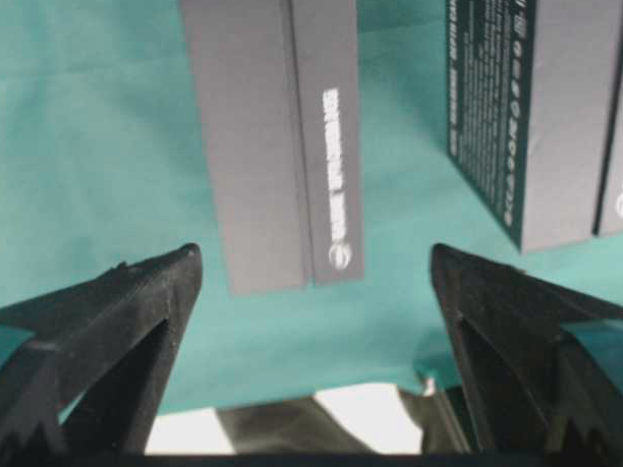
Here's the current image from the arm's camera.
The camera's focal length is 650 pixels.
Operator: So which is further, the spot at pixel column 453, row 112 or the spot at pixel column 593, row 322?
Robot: spot at pixel column 453, row 112
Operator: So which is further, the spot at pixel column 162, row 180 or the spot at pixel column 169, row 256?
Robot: spot at pixel column 162, row 180
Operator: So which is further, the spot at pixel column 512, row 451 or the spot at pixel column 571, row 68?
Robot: spot at pixel column 571, row 68
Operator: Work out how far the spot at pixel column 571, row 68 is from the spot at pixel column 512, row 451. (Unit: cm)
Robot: 15.9
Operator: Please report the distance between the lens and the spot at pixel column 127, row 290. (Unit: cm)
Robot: 12.3
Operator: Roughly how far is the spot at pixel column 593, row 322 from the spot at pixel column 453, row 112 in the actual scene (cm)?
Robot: 23.4
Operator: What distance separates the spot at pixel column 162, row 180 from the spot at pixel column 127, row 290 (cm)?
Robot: 21.3
